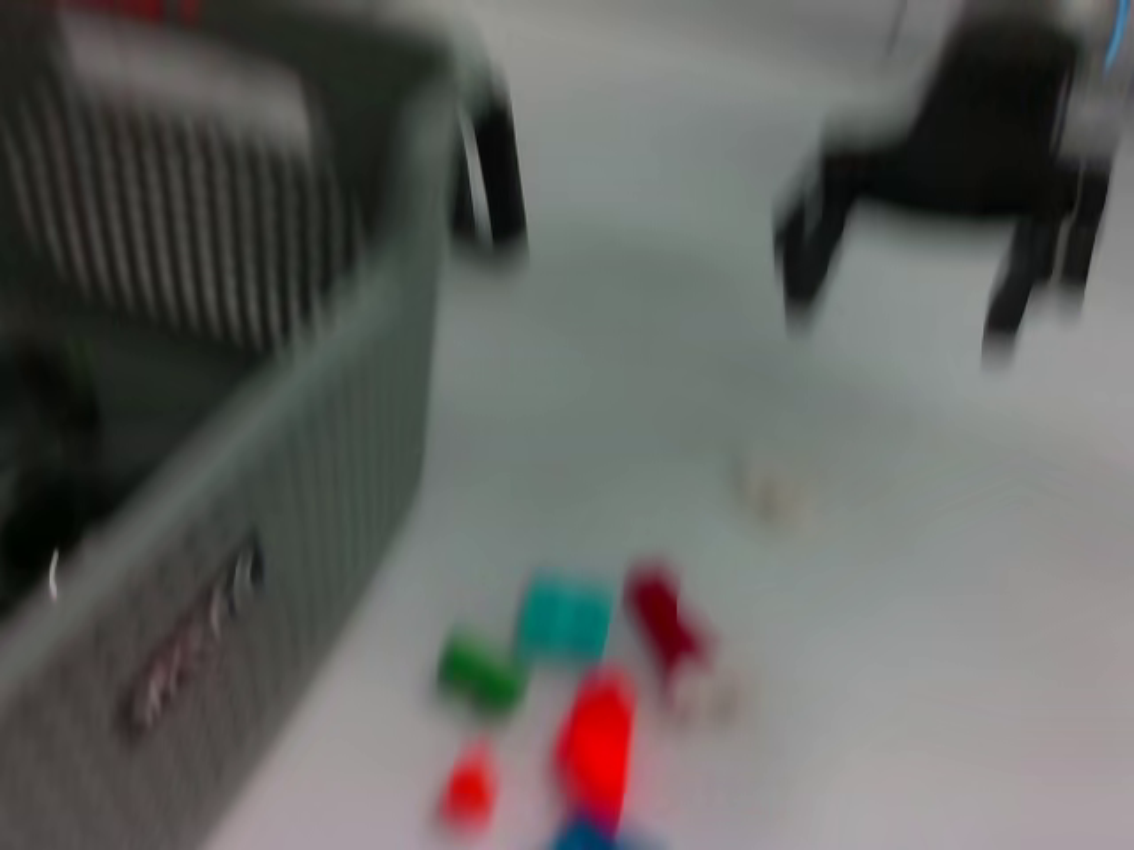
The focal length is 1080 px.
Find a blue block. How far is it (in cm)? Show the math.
Position in the image: (564, 611)
Edge pixels: (520, 614), (610, 625)
Span in the image = √((610 − 520)² + (625 − 614)²) = 91 px
Real span ≈ 3.2 cm
Depth = focal length × real span ÷ span in the image = 1080 × 3.2 ÷ 91 = 38.0 cm
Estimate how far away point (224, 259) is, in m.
0.442
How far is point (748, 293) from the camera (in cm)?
53.0
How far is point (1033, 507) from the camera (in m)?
0.444
